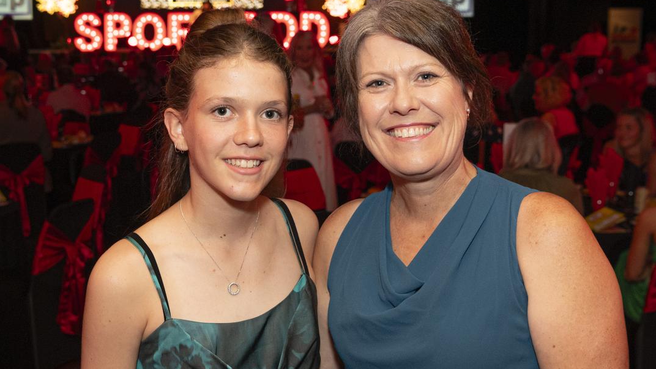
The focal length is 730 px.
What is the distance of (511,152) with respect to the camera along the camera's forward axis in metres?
4.02

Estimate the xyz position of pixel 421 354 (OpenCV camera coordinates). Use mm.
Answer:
(177, 320, 1372)

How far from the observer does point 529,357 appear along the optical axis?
4.40ft

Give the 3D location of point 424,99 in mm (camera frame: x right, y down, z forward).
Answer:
(188, -165, 1415)

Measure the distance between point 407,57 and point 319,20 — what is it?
6548mm

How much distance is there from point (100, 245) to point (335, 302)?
9.12 ft

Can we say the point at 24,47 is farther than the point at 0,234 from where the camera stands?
Yes

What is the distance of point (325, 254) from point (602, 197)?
3.16 metres

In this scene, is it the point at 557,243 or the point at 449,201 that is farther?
the point at 449,201

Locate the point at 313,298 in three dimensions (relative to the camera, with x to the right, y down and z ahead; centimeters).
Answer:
(-3, 26, 168)

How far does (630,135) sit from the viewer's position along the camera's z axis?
4.83 m

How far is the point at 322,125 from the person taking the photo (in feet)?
17.1

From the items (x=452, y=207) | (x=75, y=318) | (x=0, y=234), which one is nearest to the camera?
(x=452, y=207)

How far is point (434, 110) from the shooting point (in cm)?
142

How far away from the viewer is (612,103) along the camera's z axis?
26.0 feet

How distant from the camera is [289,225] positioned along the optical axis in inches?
69.1

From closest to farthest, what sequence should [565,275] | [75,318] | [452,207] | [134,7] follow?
[565,275], [452,207], [75,318], [134,7]

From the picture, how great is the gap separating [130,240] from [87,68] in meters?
10.5

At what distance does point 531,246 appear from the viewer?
1.31 m

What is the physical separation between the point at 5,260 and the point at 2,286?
0.77 metres

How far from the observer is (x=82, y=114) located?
8266 millimetres

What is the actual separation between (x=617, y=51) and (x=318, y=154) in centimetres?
711

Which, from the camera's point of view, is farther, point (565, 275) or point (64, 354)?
point (64, 354)
